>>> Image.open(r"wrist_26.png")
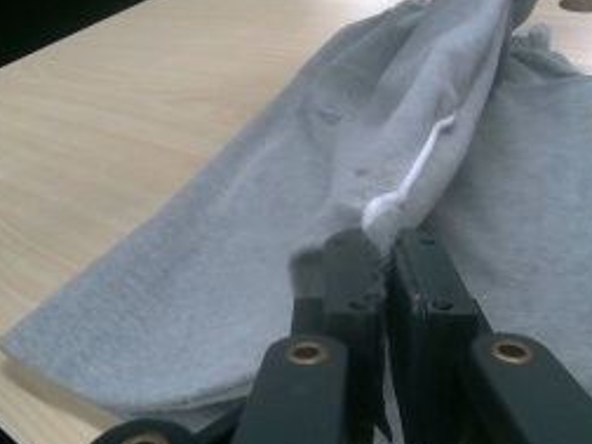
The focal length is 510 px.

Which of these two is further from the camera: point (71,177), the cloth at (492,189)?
Point (71,177).
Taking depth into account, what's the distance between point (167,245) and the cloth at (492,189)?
~17.4 cm.
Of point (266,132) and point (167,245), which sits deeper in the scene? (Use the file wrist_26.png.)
Point (266,132).
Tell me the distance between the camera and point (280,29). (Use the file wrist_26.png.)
~50.1 cm.
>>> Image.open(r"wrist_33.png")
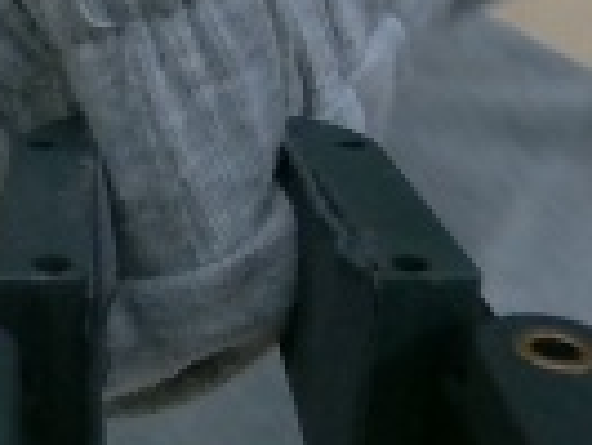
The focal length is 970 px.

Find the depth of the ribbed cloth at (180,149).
~10.2 cm.
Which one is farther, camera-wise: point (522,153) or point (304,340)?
Point (522,153).
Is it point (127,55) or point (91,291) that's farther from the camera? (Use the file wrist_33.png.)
Point (127,55).
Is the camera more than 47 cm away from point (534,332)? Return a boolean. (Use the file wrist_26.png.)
False
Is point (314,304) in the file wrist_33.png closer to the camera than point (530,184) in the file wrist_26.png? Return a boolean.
True
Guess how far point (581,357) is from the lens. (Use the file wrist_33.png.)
~7.5 cm.
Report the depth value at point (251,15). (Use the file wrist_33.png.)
~11.5 cm.
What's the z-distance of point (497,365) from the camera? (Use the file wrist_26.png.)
~6.8 cm.
